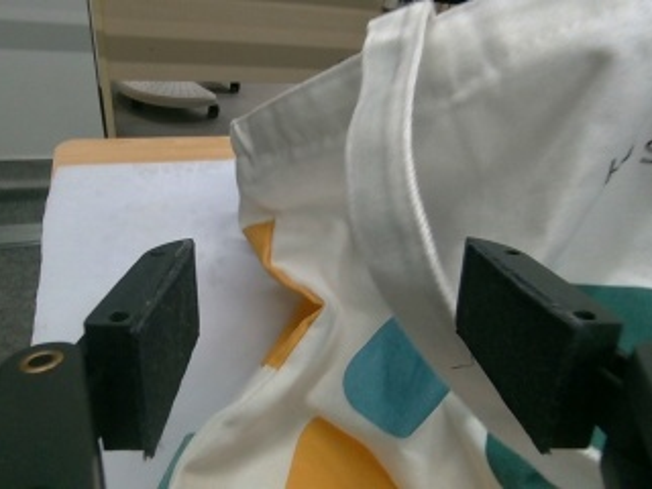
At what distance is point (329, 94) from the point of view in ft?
0.623

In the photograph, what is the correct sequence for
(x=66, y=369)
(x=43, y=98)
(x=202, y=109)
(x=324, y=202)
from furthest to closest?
(x=202, y=109) → (x=43, y=98) → (x=324, y=202) → (x=66, y=369)

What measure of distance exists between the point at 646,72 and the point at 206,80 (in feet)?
4.815

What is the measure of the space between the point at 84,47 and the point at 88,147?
3.163 ft

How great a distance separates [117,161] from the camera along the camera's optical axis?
44.0cm

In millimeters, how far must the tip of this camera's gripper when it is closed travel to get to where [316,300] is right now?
121

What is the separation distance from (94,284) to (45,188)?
1287mm

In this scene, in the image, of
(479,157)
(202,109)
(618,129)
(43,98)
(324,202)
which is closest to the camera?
(618,129)

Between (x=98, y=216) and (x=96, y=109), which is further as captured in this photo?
(x=96, y=109)

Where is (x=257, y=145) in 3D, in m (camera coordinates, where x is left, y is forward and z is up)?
(0.036, 0.231, 0.052)

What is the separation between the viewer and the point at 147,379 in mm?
69

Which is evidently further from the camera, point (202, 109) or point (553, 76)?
point (202, 109)

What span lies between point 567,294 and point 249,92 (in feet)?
7.588

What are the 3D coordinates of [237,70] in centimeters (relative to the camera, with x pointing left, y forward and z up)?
(29.9, 145.9, 58.4)

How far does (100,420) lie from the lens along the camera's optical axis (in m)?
0.068

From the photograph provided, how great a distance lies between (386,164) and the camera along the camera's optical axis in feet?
0.434

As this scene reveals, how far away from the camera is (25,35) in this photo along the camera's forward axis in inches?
43.86

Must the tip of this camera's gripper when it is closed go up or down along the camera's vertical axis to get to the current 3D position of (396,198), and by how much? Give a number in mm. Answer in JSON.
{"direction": "up", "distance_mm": 21}

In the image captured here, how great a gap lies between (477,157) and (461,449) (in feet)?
0.440

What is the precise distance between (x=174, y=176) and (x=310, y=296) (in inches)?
10.21

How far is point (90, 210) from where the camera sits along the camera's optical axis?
0.360 meters

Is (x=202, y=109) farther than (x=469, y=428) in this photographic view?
Yes

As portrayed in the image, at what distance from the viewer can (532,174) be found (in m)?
0.164

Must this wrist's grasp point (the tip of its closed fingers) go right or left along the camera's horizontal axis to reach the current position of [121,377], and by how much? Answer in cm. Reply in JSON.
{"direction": "left", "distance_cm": 3.1}

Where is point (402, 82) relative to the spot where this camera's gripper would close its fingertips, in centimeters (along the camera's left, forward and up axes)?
(-2.5, 2.6, 5.8)

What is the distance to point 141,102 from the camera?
1.894 meters

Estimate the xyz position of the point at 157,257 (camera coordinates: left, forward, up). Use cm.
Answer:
(3.5, 9.0, -0.3)
